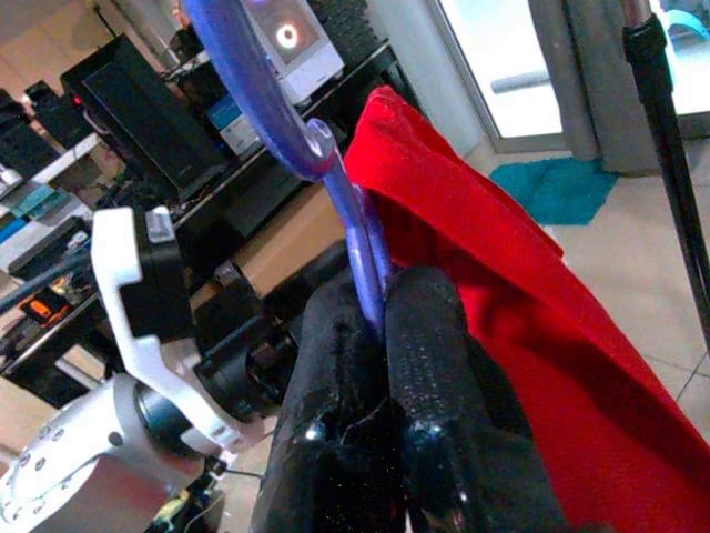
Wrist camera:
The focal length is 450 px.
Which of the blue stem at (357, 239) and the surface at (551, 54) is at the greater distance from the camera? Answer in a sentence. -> That's the surface at (551, 54).
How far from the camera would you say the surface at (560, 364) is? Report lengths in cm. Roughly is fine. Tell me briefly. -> Around 11 cm.
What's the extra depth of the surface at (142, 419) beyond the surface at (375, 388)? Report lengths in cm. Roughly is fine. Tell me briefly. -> Approximately 13 cm.
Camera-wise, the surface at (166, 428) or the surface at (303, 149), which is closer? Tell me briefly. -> the surface at (303, 149)
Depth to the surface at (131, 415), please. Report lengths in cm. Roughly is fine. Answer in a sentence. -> It's about 19 cm away.
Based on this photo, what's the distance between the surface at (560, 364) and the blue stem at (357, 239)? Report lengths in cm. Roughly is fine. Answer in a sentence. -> It's about 7 cm.
